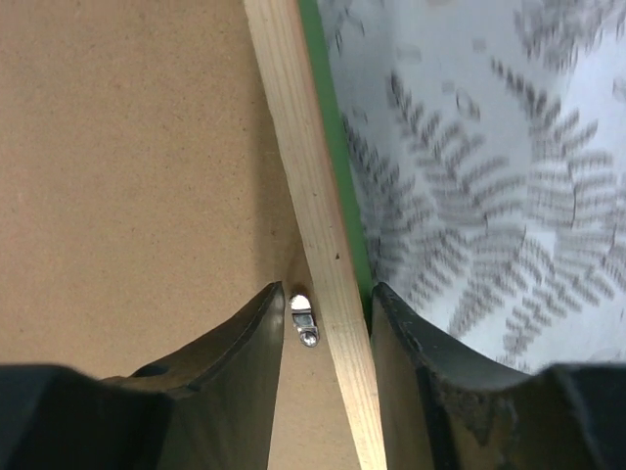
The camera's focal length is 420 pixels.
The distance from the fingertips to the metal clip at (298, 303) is 0.5 in.
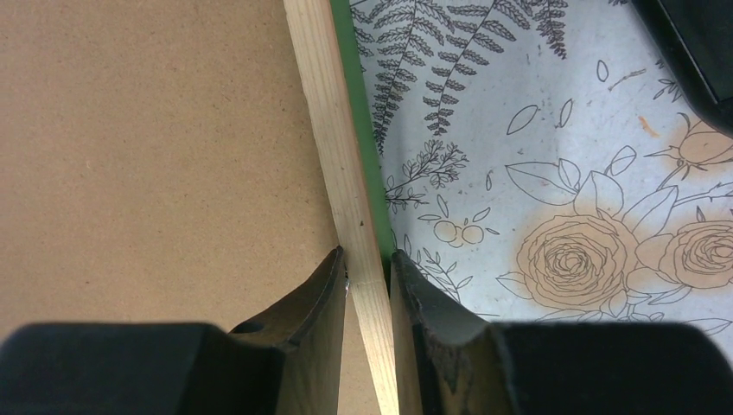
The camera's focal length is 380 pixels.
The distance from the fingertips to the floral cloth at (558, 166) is 3.0 in.
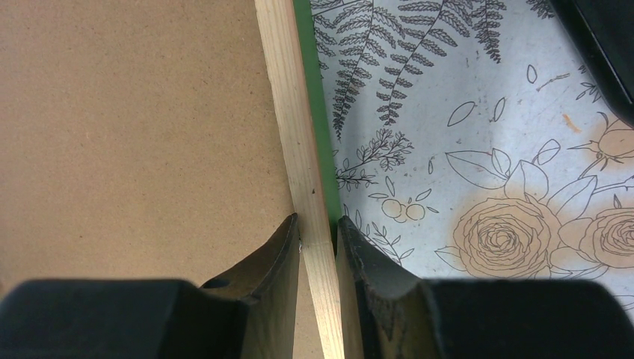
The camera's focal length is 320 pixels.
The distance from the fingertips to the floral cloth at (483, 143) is 3.0 in.
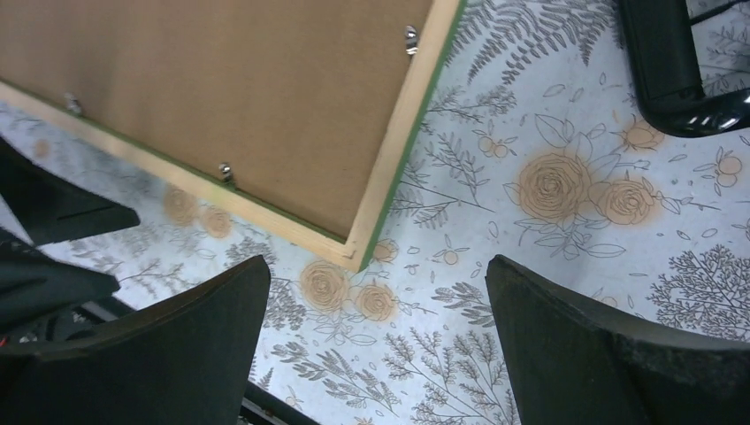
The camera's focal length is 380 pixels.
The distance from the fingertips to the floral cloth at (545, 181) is 5.5 in.
